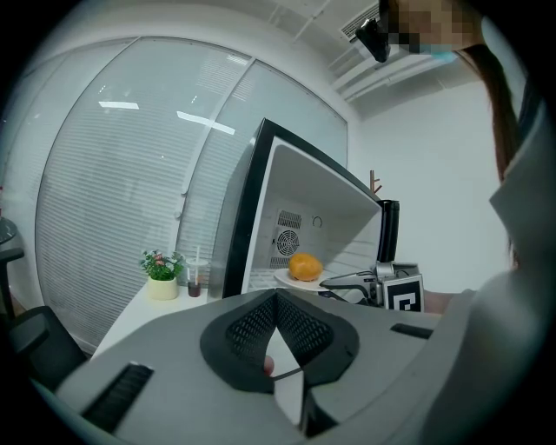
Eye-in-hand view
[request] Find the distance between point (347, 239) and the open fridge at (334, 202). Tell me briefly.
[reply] Approximately 14.7 centimetres.
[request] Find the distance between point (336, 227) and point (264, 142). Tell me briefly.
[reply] Approximately 39.4 centimetres.
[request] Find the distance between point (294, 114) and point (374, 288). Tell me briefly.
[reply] Approximately 106.6 centimetres.
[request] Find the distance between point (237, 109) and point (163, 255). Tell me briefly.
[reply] Approximately 83.8 centimetres.
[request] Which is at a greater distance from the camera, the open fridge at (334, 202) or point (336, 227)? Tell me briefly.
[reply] Point (336, 227) is the farther one.
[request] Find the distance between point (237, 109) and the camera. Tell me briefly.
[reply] Around 59.1 centimetres.
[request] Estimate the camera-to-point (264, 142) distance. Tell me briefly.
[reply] It's roughly 15.3 centimetres from the lens.
